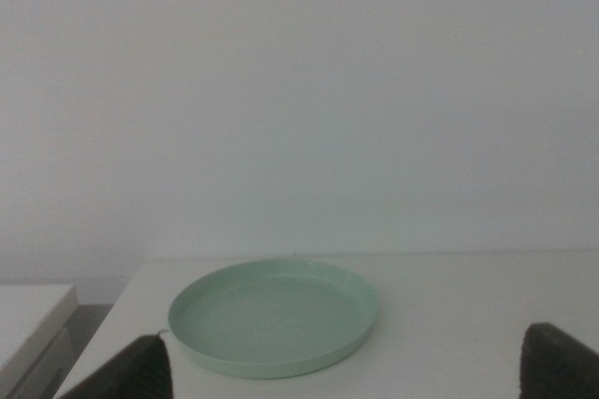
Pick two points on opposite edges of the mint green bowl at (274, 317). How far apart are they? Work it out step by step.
Actual size ≈ 18.4 cm
Opposite edges: (169, 319), (375, 319)
Apparent size = 375 - 169 = 206 px
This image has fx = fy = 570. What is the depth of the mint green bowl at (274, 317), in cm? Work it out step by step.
Depth = focal length · actual size / apparent size = 570 · 18.4 / 206 = 50.9 cm
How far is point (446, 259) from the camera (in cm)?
65.3
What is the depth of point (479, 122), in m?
0.617
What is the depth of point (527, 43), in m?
0.585
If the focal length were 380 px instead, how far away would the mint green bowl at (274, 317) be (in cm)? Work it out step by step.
Depth = focal length · actual size / apparent size = 380 · 18.4 / 206 = 33.9 cm
